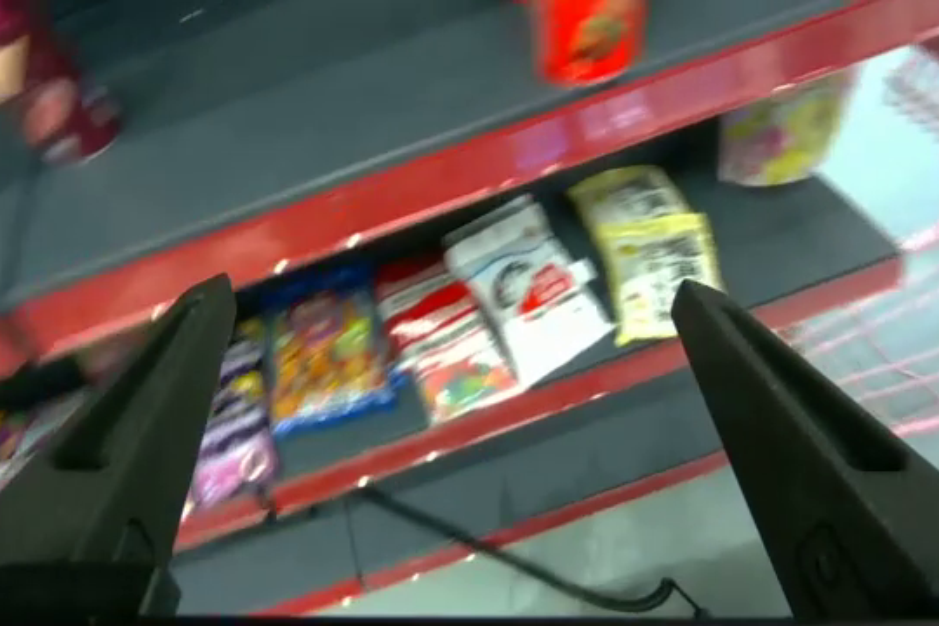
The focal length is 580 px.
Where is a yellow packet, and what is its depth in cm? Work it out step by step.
Location: (656, 251)
Edge pixels: (612, 286), (717, 264)
Size in the image = sqrt((717 - 612)**2 + (286 - 264)**2) = 107 px
Physical size ~ 13.6 cm
Depth = focal length * physical size / size in the image = 580 * 13.6 / 107 = 73.7 cm
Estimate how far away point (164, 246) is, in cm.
39.5
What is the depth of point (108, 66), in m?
0.566
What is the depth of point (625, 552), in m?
1.053
